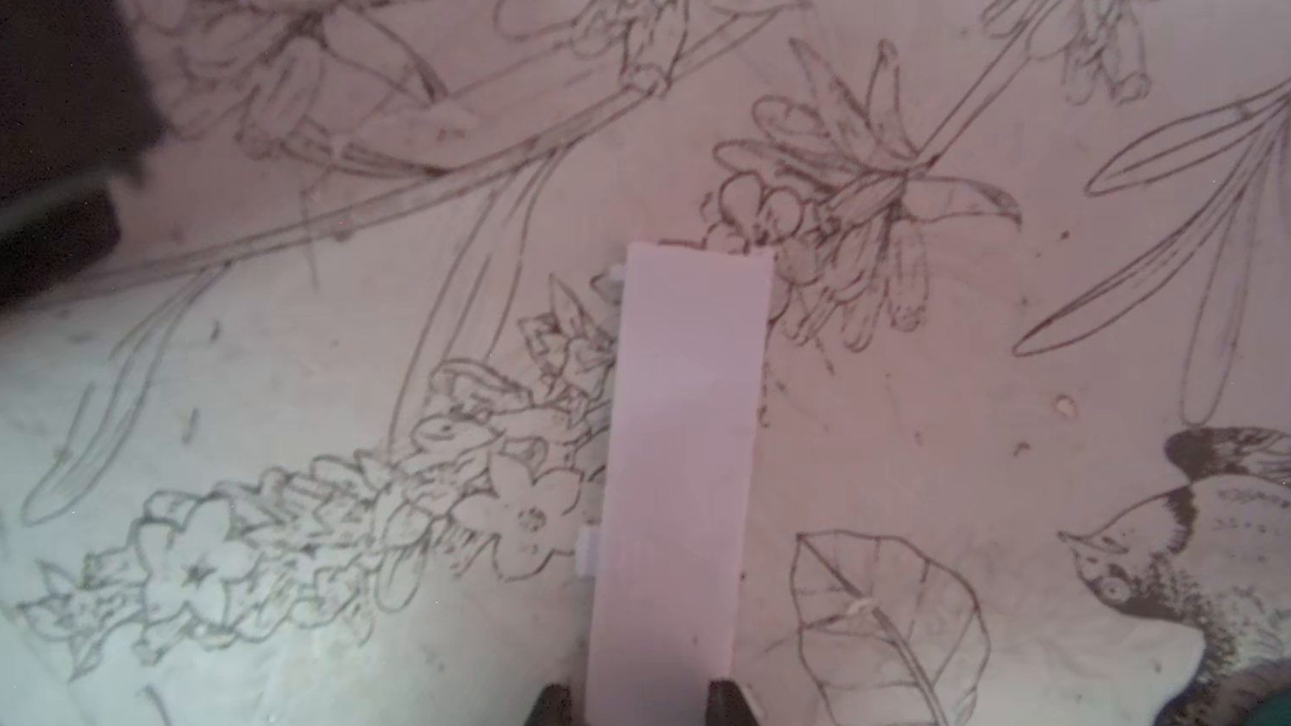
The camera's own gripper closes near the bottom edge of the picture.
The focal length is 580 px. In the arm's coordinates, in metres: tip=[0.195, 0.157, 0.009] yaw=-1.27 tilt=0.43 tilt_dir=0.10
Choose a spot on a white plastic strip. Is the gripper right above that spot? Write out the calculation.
White plastic strip: at (696, 299)
Going straight down, the gripper lands at: (642, 714)
Gap right in the image: about 0.008 m
Gap up in the image: about 0.065 m
Image right, in the arm's axes = (cos(yaw), sin(yaw)) = (cos(-1.27), sin(-1.27)) = (0.296, -0.955)
Image up, in the arm's axes = (-sin(yaw), cos(yaw)) = (0.955, 0.296)
Move = gap right * image right + gap up * image up = 0.008 * (0.296, -0.955) + 0.065 * (0.955, 0.296) = (0.064, 0.012) m
New position = tip + move = (0.195, 0.157) + (0.064, 0.012) = (0.259, 0.169) m
Distance to move = sqrt(0.064^2 + 0.012^2) = 0.065 m
Lined up (within 0.02 m)? 0.065 >= 0.02, so no
